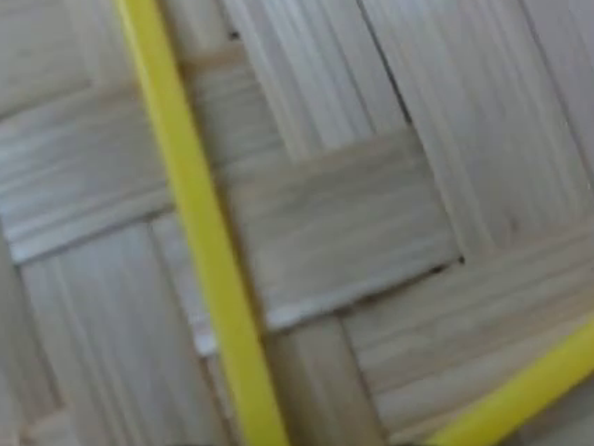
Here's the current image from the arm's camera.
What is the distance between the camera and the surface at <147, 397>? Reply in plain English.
The camera sees the surface at <147, 397> at a depth of 113 mm.
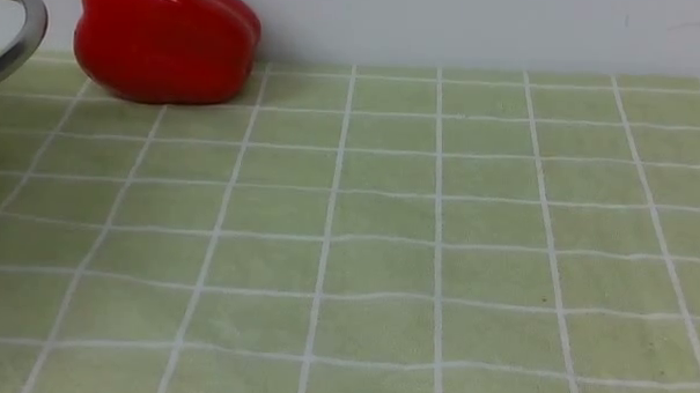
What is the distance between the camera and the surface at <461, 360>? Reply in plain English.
The camera sees the surface at <461, 360> at a depth of 349 mm.
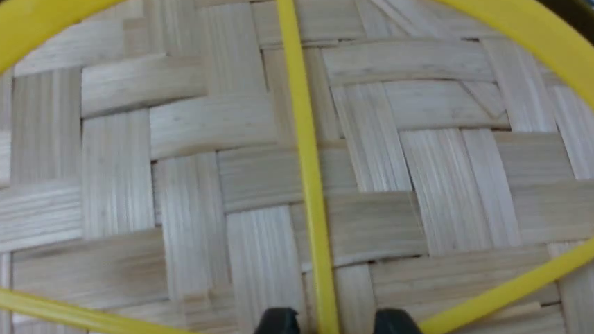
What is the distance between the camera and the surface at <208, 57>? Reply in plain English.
The camera sees the surface at <208, 57> at a depth of 122 mm.
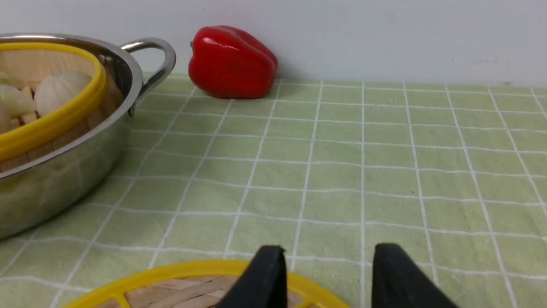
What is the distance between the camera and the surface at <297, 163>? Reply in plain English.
The camera sees the surface at <297, 163> at a depth of 410 mm.
